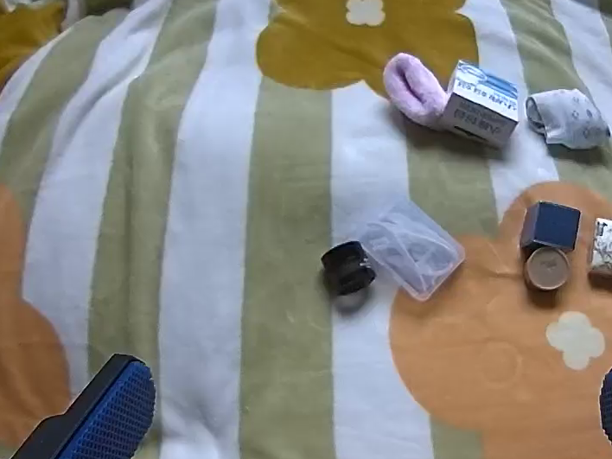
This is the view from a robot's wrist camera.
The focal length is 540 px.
Query: If you faced the camera, which of your ears, left or right, would be farther from the cardboard box @ 481,105?
Result: right
Query: Would the cardboard box @ 481,105 sit on the left once the photo is rotated through 180 degrees?
Result: yes
